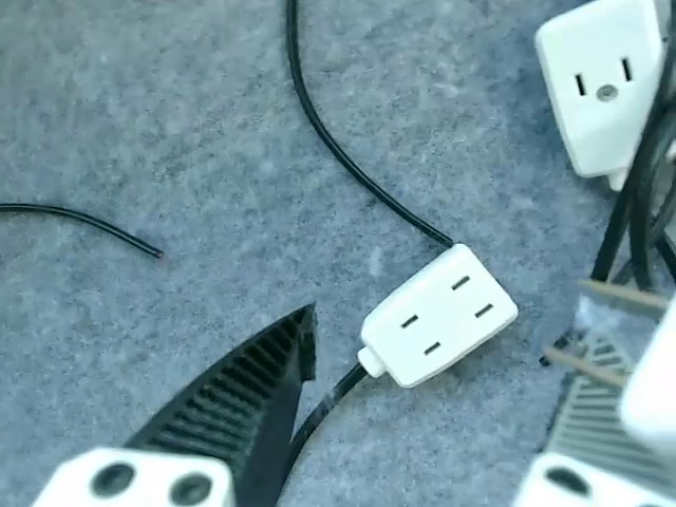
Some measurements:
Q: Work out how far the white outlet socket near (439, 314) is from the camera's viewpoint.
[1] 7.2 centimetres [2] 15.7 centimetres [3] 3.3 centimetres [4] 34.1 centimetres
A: [2]
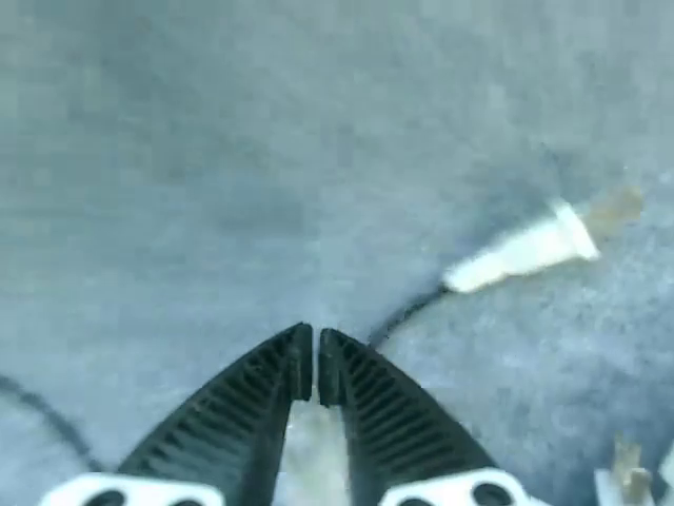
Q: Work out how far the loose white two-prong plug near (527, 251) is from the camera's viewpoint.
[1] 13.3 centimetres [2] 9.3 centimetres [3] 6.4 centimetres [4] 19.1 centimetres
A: [1]
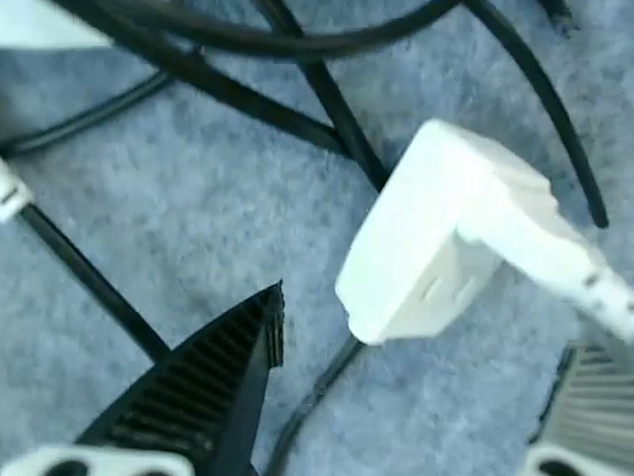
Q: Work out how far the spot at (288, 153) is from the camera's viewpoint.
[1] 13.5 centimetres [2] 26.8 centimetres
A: [1]
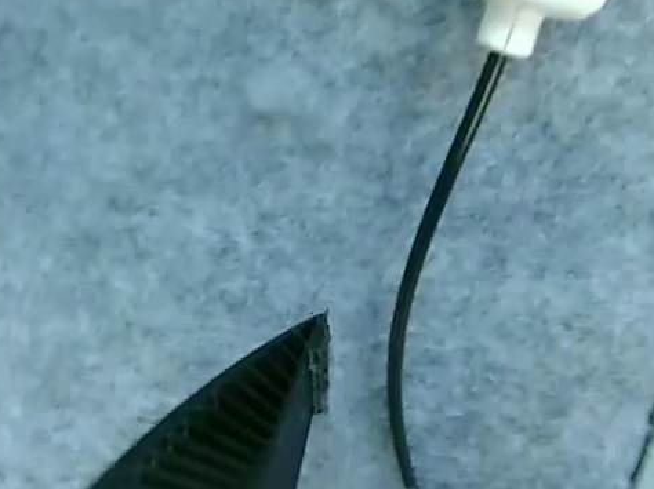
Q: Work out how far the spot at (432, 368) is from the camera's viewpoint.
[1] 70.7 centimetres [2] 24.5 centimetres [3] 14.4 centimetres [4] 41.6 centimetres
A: [3]
